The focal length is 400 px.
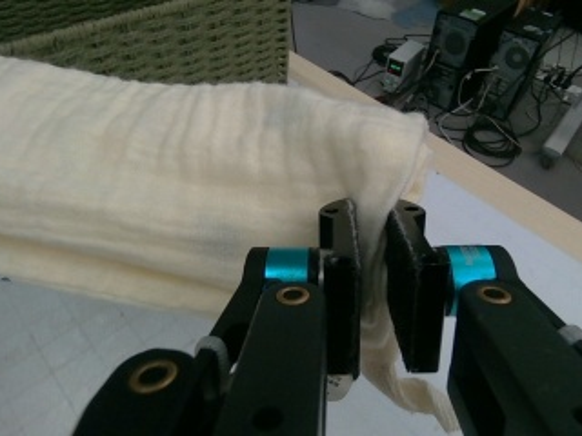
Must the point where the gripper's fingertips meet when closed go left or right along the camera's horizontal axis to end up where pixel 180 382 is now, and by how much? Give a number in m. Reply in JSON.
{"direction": "left", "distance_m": 0.033}

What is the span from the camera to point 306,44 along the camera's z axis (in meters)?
1.963

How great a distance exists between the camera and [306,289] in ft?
0.227

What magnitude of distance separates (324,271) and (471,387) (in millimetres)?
33

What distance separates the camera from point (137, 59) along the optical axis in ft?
1.069

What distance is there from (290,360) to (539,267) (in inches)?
12.45

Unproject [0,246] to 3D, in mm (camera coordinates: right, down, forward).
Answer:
(-90, 9, 131)

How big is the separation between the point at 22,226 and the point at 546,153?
63.25 inches

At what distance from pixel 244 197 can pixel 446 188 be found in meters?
0.287

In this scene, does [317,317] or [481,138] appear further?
[481,138]

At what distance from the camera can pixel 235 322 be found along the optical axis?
7.0 centimetres

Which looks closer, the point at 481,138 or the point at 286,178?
the point at 286,178

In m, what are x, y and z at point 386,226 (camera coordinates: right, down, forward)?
(0.025, 0.002, 0.102)

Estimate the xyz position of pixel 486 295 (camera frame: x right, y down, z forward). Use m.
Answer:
(0.034, 0.014, 0.067)

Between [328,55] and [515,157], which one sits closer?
[515,157]

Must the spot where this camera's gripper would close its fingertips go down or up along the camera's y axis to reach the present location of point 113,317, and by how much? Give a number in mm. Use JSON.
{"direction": "down", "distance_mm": 59}

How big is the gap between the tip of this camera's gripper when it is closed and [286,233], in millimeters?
22

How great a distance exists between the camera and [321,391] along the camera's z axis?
49mm

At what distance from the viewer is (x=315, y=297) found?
0.067 metres

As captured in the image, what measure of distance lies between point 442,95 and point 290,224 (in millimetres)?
1646

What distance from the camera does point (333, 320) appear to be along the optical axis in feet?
0.261

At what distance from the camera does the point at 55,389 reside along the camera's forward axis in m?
0.240

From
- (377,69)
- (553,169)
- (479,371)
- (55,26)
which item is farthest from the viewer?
(377,69)

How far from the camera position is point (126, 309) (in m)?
0.273

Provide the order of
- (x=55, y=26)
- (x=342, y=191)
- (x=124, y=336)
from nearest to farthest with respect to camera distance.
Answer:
(x=342, y=191), (x=124, y=336), (x=55, y=26)

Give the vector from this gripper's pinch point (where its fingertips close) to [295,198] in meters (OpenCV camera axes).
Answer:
(-0.018, -0.012, 0.005)

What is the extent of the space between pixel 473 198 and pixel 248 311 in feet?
1.073
